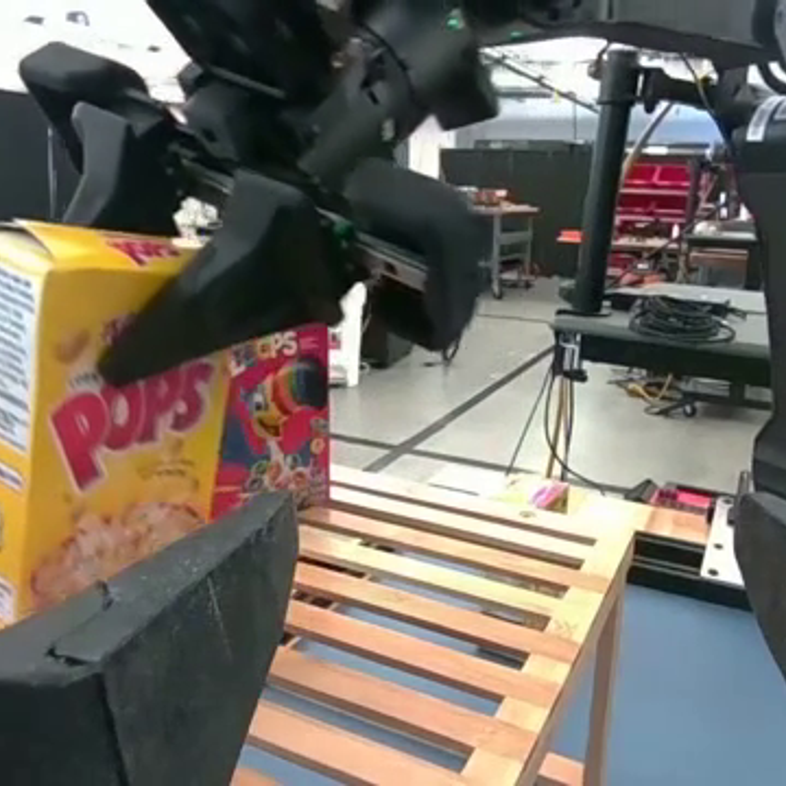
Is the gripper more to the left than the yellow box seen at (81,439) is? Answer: No.
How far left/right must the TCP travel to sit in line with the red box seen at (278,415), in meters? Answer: Left: 0.100 m.
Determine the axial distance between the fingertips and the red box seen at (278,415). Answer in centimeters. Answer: 23.3 cm.
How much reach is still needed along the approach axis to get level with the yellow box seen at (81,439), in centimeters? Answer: 10.5 cm.
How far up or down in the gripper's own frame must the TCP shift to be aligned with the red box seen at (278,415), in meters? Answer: Down: 0.073 m.
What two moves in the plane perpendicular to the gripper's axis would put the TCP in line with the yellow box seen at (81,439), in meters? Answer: Left: 0.127 m and down: 0.031 m.
